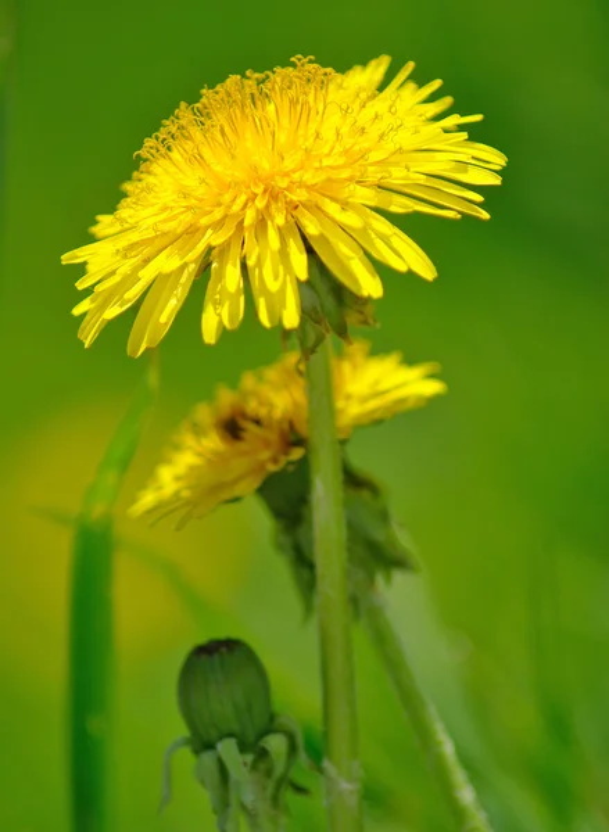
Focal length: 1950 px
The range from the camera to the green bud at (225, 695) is 19.7cm.
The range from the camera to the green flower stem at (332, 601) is 19.4cm.
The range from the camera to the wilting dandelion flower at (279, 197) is 19.7cm.
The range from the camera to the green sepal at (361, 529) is 21.7cm.
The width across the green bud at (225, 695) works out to 1.2cm.
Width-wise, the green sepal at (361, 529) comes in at 1.7cm.
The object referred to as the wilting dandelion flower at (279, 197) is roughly 4.4cm long.
